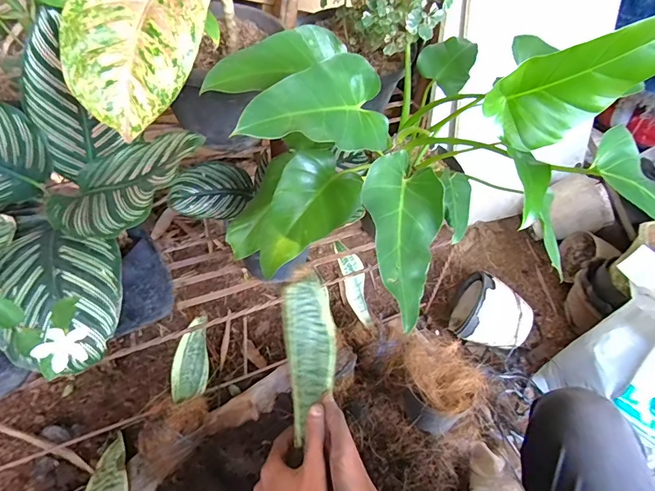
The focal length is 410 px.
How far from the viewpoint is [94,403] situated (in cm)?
92.0

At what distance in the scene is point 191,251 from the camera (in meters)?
1.269

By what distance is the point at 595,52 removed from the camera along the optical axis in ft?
1.338

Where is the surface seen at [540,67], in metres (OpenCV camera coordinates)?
(0.233, -0.196, 0.427)

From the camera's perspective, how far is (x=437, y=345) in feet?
2.990

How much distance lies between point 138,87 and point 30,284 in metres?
0.235

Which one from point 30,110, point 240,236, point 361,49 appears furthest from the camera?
point 361,49

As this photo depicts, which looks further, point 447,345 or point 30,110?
point 447,345

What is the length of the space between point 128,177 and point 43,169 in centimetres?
14.8

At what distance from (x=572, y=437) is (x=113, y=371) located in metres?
0.916

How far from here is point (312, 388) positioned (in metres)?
0.493

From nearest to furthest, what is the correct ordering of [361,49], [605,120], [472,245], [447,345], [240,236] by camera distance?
[240,236] → [361,49] → [447,345] → [472,245] → [605,120]

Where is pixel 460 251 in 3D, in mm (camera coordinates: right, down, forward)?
(421, 15, 1283)

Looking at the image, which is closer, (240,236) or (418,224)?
(418,224)

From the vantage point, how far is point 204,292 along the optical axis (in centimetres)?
115.3

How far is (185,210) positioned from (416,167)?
1.361ft

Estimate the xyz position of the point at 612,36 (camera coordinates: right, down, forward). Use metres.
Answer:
(0.286, -0.210, 0.386)

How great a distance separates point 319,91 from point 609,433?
475 millimetres

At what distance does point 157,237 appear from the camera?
48.80 inches

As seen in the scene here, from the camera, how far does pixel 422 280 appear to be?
1.464ft

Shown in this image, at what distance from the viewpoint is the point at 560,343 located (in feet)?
3.588

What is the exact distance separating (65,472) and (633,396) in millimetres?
1060

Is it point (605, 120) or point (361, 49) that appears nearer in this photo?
point (361, 49)
